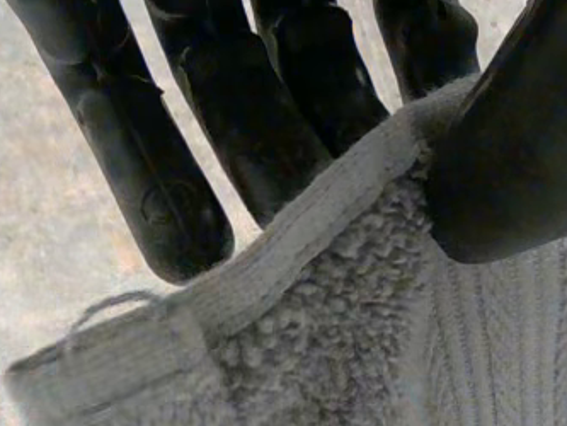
Q1. The spot at [67, 149] — depth?
A) 148cm
B) 68cm
A1. B

Q2. Guess how far the spot at [5, 414] is from the lens.
A) 46cm
B) 22cm
C) 32cm
D) 68cm
A2. D

Q3. Work out how far the spot at [135, 275] is from the camera's viewpoint.
A) 197cm
B) 99cm
C) 70cm
D) 140cm
A3. C

Q4. Work out how far the spot at [67, 149] is from the spot at [5, 414].
A) 18cm
B) 39cm
C) 13cm
D) 27cm
A4. D

Q5. Depth estimate for the spot at [5, 350], please.
A) 97cm
B) 33cm
C) 48cm
D) 68cm
A5. D

